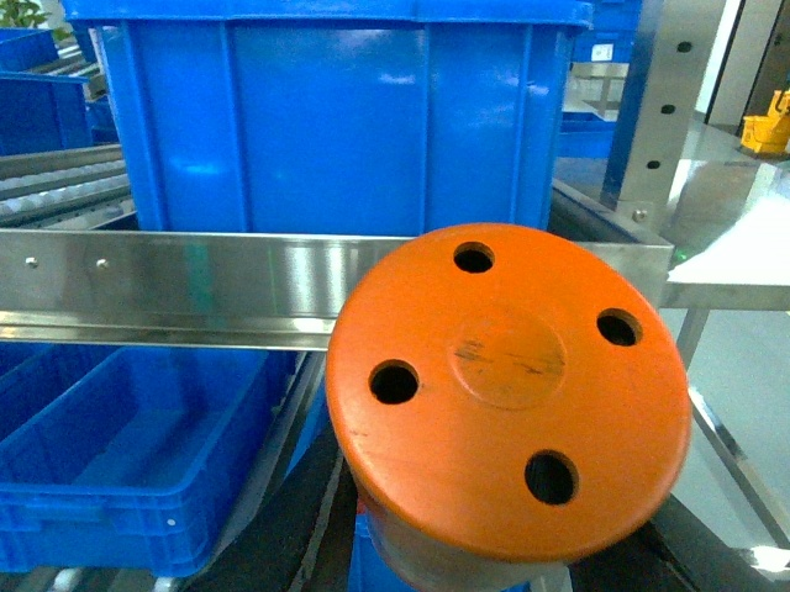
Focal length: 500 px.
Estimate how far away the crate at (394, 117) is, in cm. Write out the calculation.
Real size ≈ 30.7 cm
Edge pixels: (117, 117), (558, 117)
Apparent size = 558 - 117 = 441 px
Distance from the camera = focal length × real size / apparent size = 500 × 30.7 / 441 = 34.8 cm
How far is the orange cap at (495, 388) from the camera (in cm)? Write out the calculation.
Real size ≈ 4.7 cm
Edge pixels: (335, 332), (684, 454)
Apparent size = √((684 - 335)² + (454 - 332)²) = 370 px
Distance from the camera = focal length × real size / apparent size = 500 × 4.7 / 370 = 6.4 cm
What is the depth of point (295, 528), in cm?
6.6
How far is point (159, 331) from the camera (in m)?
0.402
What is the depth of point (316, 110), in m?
0.341
